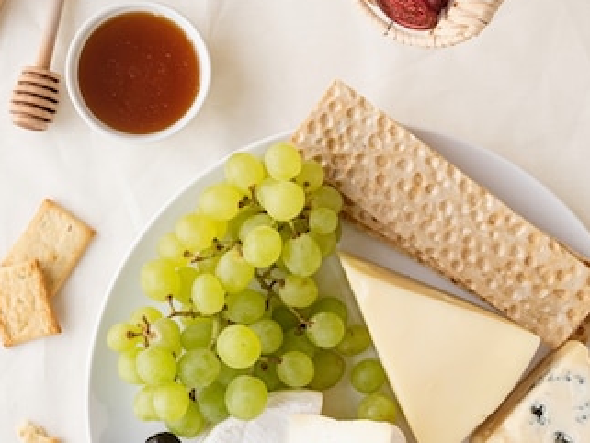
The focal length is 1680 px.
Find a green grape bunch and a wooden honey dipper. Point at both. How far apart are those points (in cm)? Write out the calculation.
Green grape bunch: at (239, 300), depth ≈ 80.3 cm
Wooden honey dipper: at (43, 78), depth ≈ 86.5 cm
Difference in the image plane ≈ 15.0 cm
Depth difference = 86.5 - 80.3 = 6.2 cm
Straight-line distance = √(difference in the image plane² + depth difference²) = √(15.0² + 6.2²) = 16.2 cm
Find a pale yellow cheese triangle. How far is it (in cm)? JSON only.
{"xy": [438, 353], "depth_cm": 81.6}
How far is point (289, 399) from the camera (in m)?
0.815
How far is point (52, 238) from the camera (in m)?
0.878
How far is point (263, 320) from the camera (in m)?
0.811
